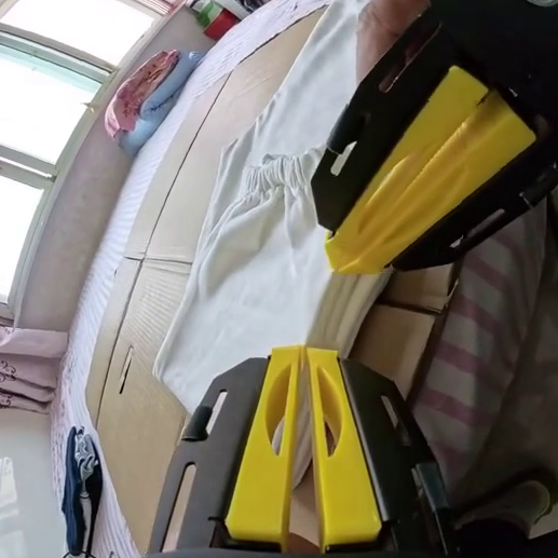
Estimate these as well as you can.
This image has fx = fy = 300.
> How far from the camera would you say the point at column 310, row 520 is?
Roughly 212 millimeters.
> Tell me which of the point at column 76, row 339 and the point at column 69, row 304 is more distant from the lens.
The farther one is the point at column 69, row 304.
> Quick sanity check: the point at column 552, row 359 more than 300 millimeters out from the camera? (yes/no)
Yes.
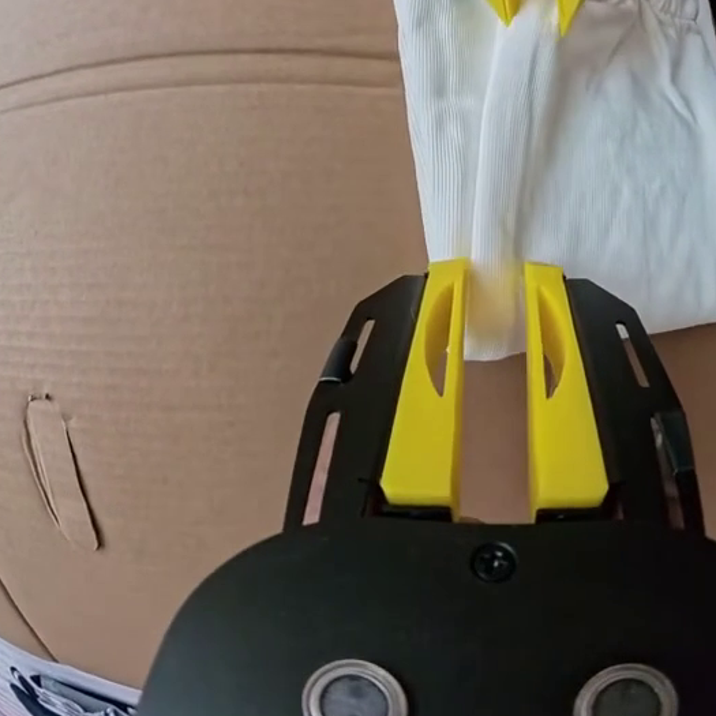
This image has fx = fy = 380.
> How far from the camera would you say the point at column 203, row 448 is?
Roughly 271 millimeters.
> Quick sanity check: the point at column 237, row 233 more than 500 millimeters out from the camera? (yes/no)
No.
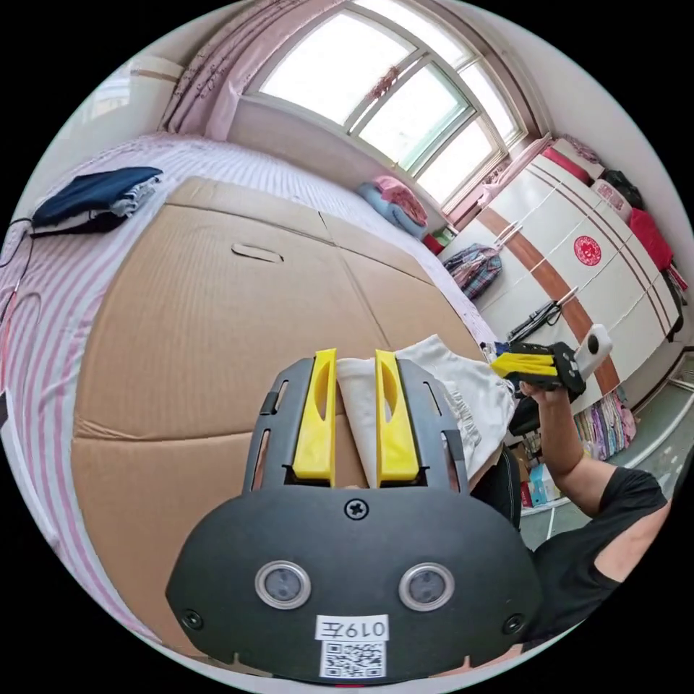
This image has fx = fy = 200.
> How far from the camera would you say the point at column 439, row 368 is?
Roughly 595 millimeters.
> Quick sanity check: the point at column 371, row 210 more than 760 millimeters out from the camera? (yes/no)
Yes.
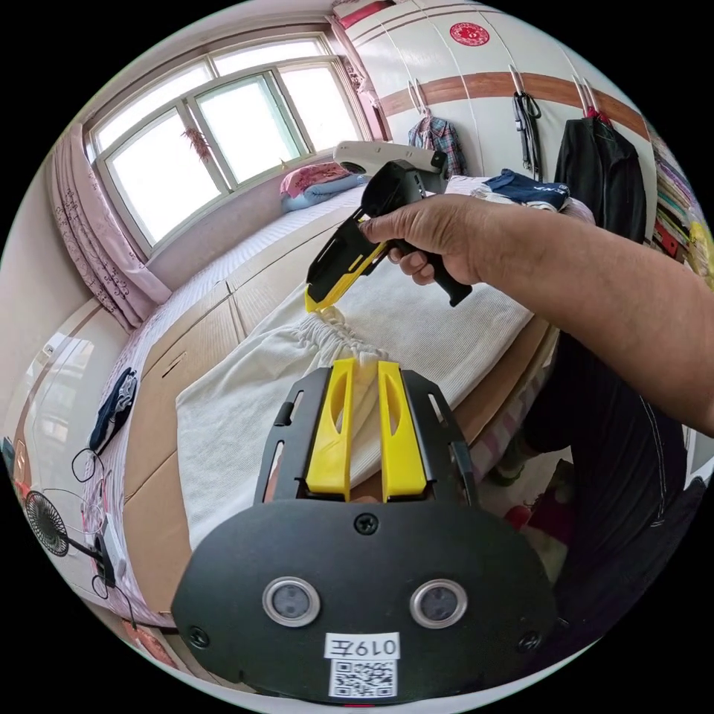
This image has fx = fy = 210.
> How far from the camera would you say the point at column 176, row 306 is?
Roughly 1196 millimeters.
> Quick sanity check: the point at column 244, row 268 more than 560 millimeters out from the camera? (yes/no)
Yes.
